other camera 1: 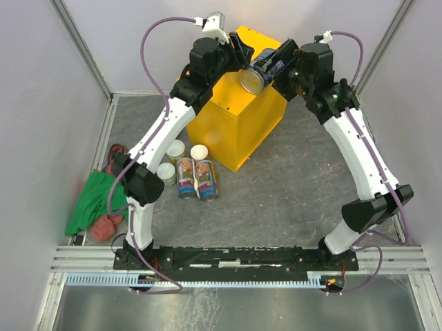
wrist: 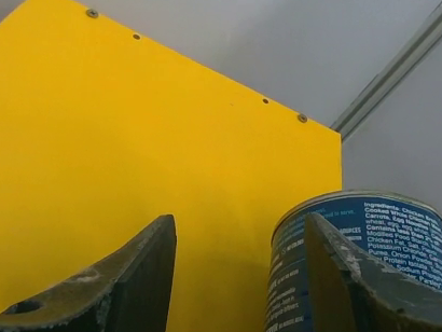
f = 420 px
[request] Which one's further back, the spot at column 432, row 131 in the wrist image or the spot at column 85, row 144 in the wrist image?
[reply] the spot at column 432, row 131 in the wrist image
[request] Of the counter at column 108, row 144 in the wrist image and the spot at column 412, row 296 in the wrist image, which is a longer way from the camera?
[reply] the counter at column 108, row 144 in the wrist image
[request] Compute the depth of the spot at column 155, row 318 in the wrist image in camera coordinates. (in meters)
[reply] 0.113 m
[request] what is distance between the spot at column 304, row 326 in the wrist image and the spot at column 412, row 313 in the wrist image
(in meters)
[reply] 0.084 m
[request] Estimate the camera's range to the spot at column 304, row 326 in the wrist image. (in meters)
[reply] 0.139 m
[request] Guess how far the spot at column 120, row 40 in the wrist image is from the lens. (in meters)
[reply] 0.282 m
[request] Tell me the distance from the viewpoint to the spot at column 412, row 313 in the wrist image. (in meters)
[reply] 0.061 m
